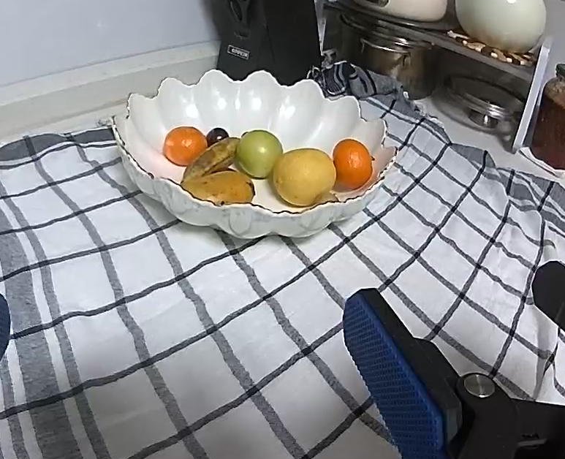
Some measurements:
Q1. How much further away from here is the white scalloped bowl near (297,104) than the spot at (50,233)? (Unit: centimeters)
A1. 17.3 centimeters

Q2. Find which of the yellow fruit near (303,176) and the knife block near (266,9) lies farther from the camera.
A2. The knife block

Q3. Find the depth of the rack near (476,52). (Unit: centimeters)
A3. 59.4 centimeters

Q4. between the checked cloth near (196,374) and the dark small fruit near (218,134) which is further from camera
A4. The dark small fruit

